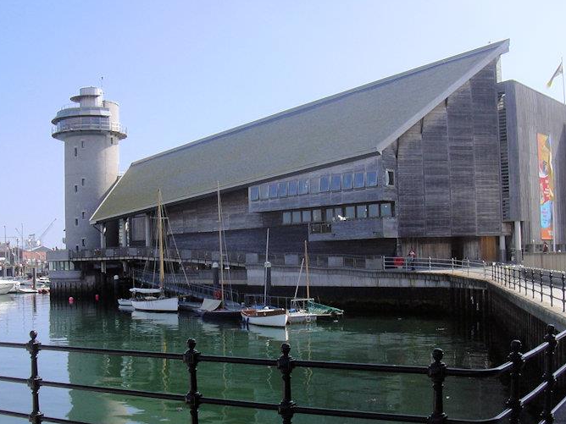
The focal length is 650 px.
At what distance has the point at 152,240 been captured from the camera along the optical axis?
66125 millimetres

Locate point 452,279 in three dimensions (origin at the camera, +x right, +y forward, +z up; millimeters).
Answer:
(9934, 37724, -3964)

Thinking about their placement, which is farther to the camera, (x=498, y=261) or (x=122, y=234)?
(x=122, y=234)

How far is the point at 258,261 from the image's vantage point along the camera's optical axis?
160ft

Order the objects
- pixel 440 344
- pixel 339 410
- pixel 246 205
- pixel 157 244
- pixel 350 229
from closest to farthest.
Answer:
pixel 339 410 → pixel 440 344 → pixel 350 229 → pixel 246 205 → pixel 157 244

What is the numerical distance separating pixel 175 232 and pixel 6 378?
55.9 meters

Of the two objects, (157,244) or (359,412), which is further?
(157,244)

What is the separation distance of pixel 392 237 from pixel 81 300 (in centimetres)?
3856

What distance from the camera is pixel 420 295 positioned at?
3914 centimetres

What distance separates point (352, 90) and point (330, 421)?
43013mm

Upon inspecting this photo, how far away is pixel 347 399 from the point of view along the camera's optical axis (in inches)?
723

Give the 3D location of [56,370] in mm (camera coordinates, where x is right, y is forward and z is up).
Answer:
(-9003, 25697, -6294)

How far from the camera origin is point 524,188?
161 ft

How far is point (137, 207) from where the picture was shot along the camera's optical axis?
63.9 meters

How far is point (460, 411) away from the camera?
54.9ft

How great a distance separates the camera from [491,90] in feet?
158

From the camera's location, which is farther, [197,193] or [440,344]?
[197,193]

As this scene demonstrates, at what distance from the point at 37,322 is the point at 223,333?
2001 cm

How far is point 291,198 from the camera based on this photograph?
49182 millimetres

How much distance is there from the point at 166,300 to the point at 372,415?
4437 cm

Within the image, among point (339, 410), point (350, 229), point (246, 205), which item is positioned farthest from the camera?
point (246, 205)

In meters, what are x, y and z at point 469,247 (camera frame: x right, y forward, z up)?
(13.86, 47.86, -2.64)

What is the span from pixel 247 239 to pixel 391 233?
14689 millimetres
